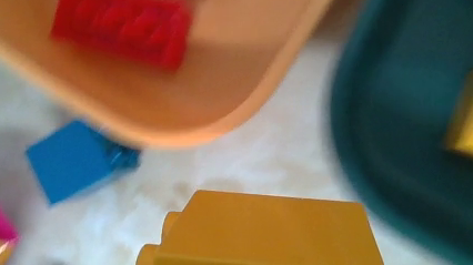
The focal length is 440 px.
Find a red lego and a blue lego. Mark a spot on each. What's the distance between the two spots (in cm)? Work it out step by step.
Red lego: pixel (116, 20), depth: about 21.2 cm
Blue lego: pixel (77, 156), depth: about 21.0 cm
Offset in the image plane: about 6.9 cm
Depth offset = 21.2 - 21.0 = 0.2 cm
Straight-line distance = sqrt(offset in the image plane^2 + depth offset^2) = sqrt(6.9^2 + 0.2^2) = 6.9 cm
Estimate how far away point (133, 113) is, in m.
0.19
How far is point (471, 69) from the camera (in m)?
0.21
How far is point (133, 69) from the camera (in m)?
0.23
